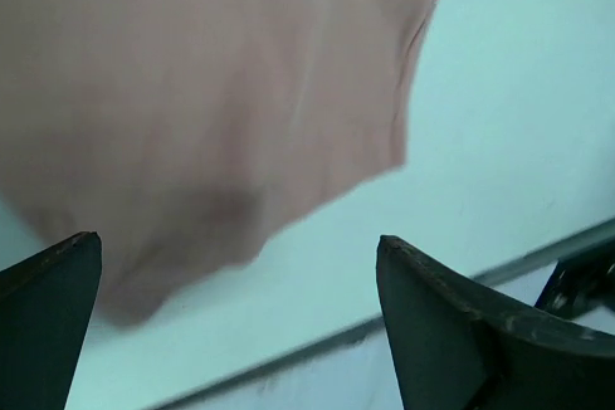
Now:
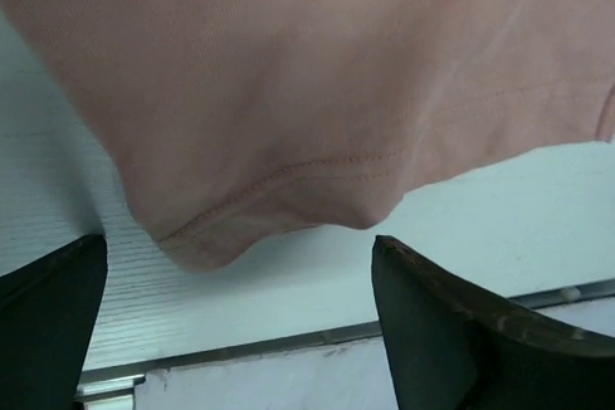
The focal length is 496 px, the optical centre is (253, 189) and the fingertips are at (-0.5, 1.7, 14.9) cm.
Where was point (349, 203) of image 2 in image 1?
[229, 249]
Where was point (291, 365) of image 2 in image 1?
[232, 405]
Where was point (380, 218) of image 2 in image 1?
[252, 260]
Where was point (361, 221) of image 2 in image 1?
[242, 263]
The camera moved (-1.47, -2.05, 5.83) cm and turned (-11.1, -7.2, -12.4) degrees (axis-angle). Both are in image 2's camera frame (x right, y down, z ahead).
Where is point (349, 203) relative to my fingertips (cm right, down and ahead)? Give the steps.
Match in image 1: (229, 249)
Lens distortion: small
Without the rotation = (229, 249) rotated by (11.1, 7.2, 12.4) degrees = (289, 153)
Disparity in x = 289 − 349 = -60 px
Pixels from centre = 289 − 253 = 36 px
Depth = (focal length × move right − pixels from centre × move ahead) ÷ disparity = (496 × (-1.47) − 36 × 5.83) ÷ (-60) = (-729.12 − 209.88) ÷ (-60) = -939 ÷ (-60) = 15.7 cm
Right of the camera = (x − centre x) × depth ÷ focal length = (349 − 253) × 15.7 ÷ 496 = 3.0 cm
Down from the camera = (y − centre y) × depth ÷ focal length = (203 − 189) × 15.7 ÷ 496 = 0.4 cm
From the fingertips = (right, down, depth) − fingertips = (3.0, 0.4, 15.7) − (-0.5, 1.7, 14.9) = (3.5, -1.3, 0.8) cm
Between the fingers? maybe
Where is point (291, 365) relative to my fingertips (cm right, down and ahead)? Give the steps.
Match in image 1: (232, 405)
Lens distortion: small
Without the rotation = (232, 405) rotated by (11.1, 7.2, 12.4) degrees = (260, 296)
Disparity in y = 296 − 365 = -69 px
Pixels from centre = 296 − 189 = 107 px
Depth = (focal length × move down − pixels from centre × move ahead) ÷ disparity = (496 × (-2.05) − 107 × 5.83) ÷ (-69) = (-1016.8 − 623.81) ÷ (-69) = -1640.61 ÷ (-69) = 23.8 cm
Right of the camera = (x − centre x) × depth ÷ focal length = (291 − 253) × 23.8 ÷ 496 = 1.8 cm
Down from the camera = (y − centre y) × depth ÷ focal length = (365 − 189) × 23.8 ÷ 496 = 8.4 cm
From the fingertips = (right, down, depth) − fingertips = (1.8, 8.4, 23.8) − (-0.5, 1.7, 14.9) = (2.3, 6.7, 8.9) cm
Between the fingers? no
